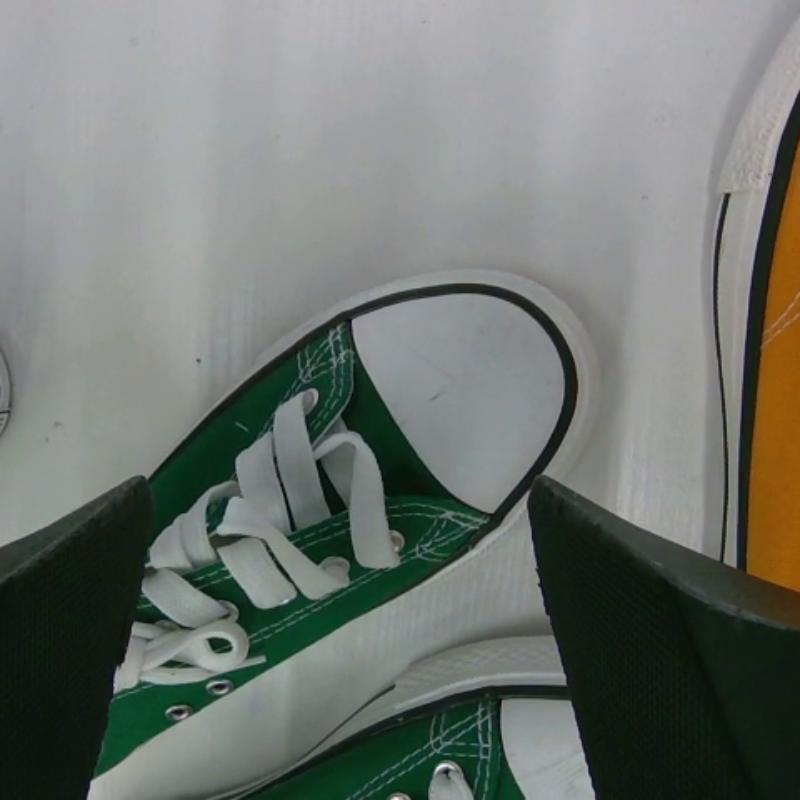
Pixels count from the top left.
Which side of the green shoe at x=342, y=540, left or right as the camera sees it, would you poke so that it slides closer to the orange shoe at x=799, y=250? Return JSON. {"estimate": "left"}
If I exchange the positions of the green shoe at x=342, y=540 and the orange shoe at x=799, y=250, which way does the orange shoe at x=799, y=250 travel in this photo, left or right? Return JSON. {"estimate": "left"}
